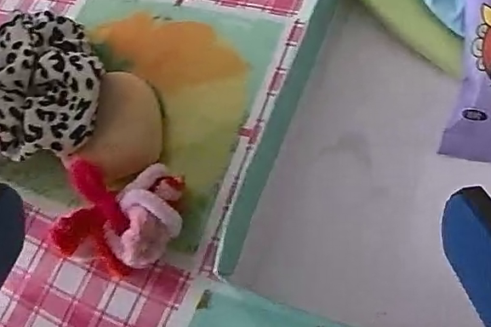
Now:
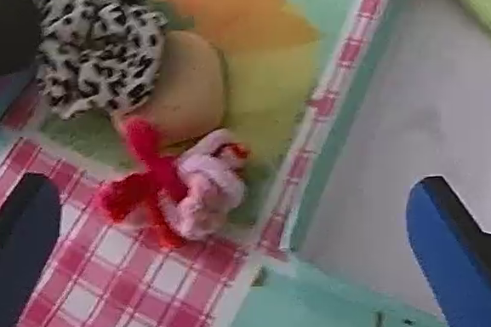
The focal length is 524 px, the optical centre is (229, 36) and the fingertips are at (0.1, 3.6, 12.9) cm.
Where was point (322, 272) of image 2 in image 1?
[258, 293]
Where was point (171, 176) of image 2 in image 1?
[115, 209]
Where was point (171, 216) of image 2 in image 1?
[116, 247]
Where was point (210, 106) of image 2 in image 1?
[148, 142]
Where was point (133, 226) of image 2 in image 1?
[84, 258]
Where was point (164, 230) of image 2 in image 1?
[112, 260]
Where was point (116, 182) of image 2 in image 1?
[65, 218]
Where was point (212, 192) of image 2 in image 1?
[150, 223]
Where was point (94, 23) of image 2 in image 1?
[34, 71]
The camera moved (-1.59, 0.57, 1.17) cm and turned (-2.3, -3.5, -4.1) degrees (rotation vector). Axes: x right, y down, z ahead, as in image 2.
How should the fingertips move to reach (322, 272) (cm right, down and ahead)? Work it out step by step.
In image 1: (258, 293)
Lens distortion: too large to triangulate
Depth ≈ 15.5 cm
Right of the camera ≈ 3.0 cm
Down from the camera ≈ 7.6 cm
From the fingertips = (right, down, depth) − fingertips = (3.0, 7.6, 15.5) − (0.1, 3.6, 12.9) = (2.9, 4.0, 2.6) cm
Would the fingertips close on that exact spot? no
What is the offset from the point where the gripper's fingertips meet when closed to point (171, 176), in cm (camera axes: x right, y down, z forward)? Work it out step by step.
In image 1: (115, 209)
Lens distortion: too large to triangulate
Depth ≈ 17.7 cm
Right of the camera = (x − centre x) × depth / focal length = (171 − 229) × 17.7 / 524 = -2.0 cm
Down from the camera = (y − centre y) × depth / focal length = (176 − 36) × 17.7 / 524 = 4.7 cm
From the fingertips = (right, down, depth) − fingertips = (-2.0, 4.7, 17.7) − (0.1, 3.6, 12.9) = (-2.1, 1.1, 4.8) cm
Would the fingertips close on that exact spot? no
